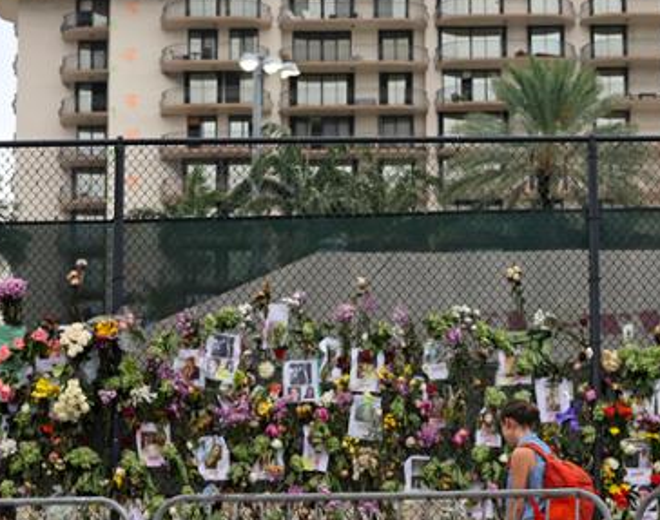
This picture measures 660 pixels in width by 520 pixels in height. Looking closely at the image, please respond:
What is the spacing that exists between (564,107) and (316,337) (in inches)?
1811

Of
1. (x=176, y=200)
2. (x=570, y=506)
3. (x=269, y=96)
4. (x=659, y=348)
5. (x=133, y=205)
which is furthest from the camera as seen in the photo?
(x=269, y=96)

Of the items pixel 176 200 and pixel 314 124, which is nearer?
pixel 176 200

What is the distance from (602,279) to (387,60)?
68055 mm

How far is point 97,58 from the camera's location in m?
79.9

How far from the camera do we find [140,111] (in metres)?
78.8

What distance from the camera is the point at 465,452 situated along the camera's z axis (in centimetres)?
1019

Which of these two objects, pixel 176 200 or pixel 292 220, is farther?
pixel 176 200

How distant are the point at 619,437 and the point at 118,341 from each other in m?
3.35

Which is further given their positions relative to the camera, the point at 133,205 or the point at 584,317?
the point at 133,205

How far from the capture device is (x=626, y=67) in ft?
255

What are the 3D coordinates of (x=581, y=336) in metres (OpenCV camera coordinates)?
(1.66, 0.50, 10.32)

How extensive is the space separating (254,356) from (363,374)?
76cm

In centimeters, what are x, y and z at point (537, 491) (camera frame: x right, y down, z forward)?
(99, 110, 742)

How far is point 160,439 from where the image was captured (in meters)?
10.3

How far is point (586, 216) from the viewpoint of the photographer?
406 inches

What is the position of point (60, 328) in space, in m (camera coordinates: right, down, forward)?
(-1.79, 0.46, 10.50)

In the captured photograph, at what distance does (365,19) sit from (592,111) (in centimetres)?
2399

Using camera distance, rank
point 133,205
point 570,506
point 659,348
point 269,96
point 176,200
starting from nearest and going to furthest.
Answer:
1. point 570,506
2. point 659,348
3. point 133,205
4. point 176,200
5. point 269,96

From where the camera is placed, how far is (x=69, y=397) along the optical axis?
10.2 m

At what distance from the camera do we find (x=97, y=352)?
10.4 metres

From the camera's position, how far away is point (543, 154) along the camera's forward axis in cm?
4218

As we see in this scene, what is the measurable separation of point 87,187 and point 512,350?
3.48 meters
